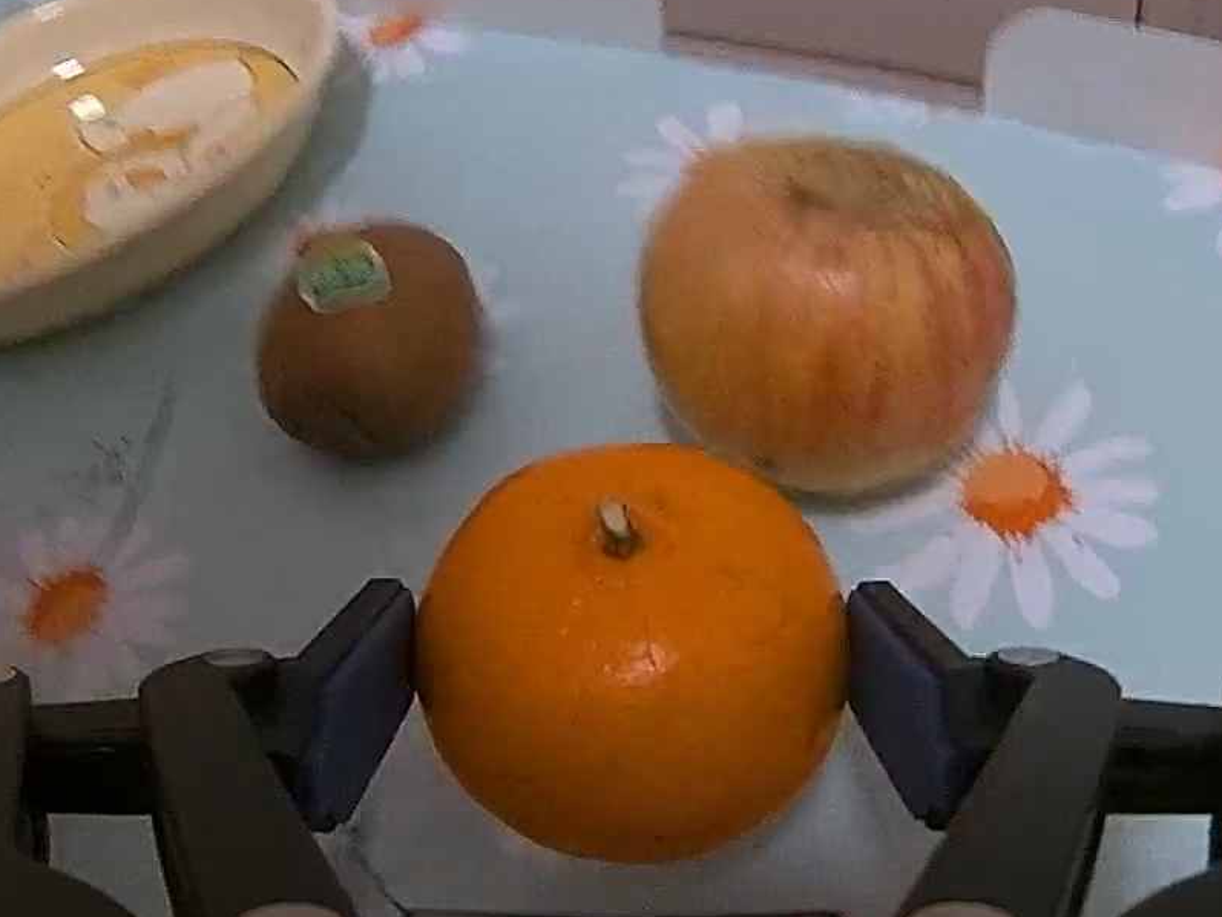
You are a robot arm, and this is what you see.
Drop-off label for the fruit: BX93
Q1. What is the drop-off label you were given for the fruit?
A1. The drop-off label is BX93.

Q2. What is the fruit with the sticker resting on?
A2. It is resting on a light blue surface printed with daisies.

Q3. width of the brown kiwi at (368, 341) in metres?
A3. approx. 0.051 m

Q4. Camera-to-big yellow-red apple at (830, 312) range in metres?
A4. approx. 0.192 m

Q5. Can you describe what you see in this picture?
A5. My gripper is around an orange on a light blue, daisy-patterned surface, with an apple, a brown kiwi and a cream and yellow dish nearby.

